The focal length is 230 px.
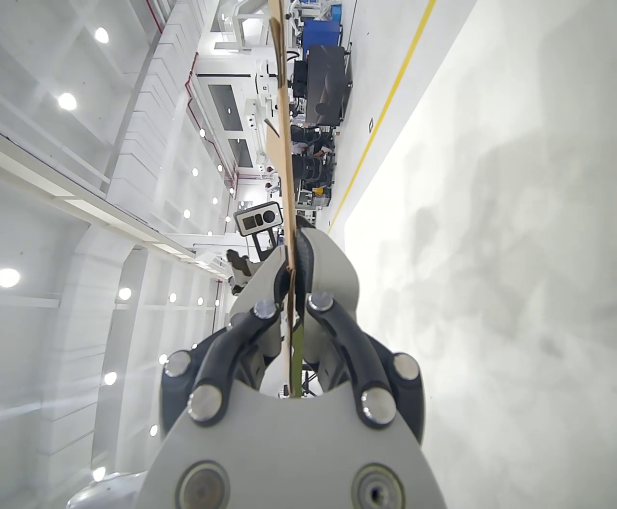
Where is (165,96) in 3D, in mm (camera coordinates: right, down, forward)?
(-2910, -3040, 4612)

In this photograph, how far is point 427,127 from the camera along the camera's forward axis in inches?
12.94

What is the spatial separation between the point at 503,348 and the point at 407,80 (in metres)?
2.02

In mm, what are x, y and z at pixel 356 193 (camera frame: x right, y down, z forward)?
(631, -577, 2761)

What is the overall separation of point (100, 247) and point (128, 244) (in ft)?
1.93

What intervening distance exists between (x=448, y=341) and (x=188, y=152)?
6.82 metres

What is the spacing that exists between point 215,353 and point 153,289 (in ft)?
19.61

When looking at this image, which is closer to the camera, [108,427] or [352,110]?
[352,110]

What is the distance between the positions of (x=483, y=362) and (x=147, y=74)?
6.26 m

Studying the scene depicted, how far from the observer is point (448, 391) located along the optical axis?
0.26m

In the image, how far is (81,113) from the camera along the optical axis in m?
3.26

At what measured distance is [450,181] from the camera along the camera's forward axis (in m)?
0.28

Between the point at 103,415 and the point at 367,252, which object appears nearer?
the point at 367,252

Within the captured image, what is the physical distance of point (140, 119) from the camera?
408.7 cm

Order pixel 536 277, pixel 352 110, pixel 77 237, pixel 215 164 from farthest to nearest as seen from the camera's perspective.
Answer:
1. pixel 215 164
2. pixel 77 237
3. pixel 352 110
4. pixel 536 277

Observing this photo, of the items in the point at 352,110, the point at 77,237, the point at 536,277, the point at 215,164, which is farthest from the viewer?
the point at 215,164

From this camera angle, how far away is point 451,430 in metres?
0.25

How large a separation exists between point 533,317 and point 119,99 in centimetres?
587.8

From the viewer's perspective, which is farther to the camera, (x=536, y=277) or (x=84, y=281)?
(x=84, y=281)

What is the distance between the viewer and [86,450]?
123.99 inches

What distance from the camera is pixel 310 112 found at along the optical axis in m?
3.15

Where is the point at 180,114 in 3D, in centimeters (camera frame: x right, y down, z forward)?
(-282.5, -288.1, 508.3)

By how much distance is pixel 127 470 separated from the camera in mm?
3623
